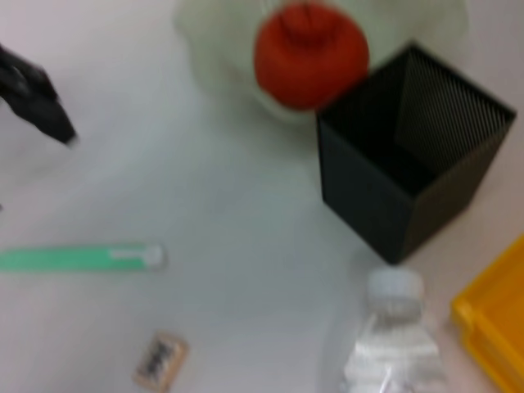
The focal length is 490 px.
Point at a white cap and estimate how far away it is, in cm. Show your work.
Location: (388, 282)
Endpoints: (368, 282), (423, 286)
Apparent span = √((423 - 368)² + (286 - 282)²) = 55 px
Physical span ≈ 3.1 cm
Distance from the camera = focal length × physical span / apparent span = 490 × 3.1 / 55 = 27.6 cm
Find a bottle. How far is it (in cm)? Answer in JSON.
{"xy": [395, 355], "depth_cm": 29.7}
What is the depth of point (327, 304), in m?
0.323
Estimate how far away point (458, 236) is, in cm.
33.4
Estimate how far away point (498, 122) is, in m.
0.262
